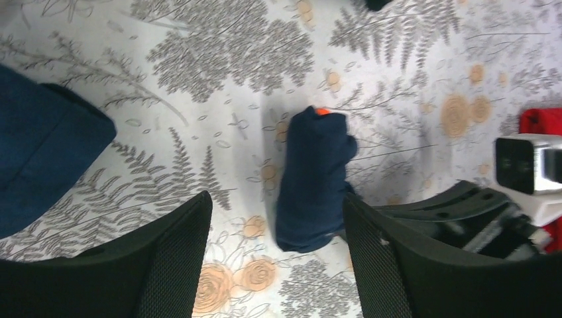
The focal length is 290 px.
| TCP approach offset of the red cloth at 539,120 | 16 cm |
| TCP approach offset of the navy fabric at 321,145 | 4 cm |
| side offset from the jaws to the red cloth at 539,120 | Right: 30 cm |
| the navy fabric at 321,145 lateral side relative to the gripper | Right |
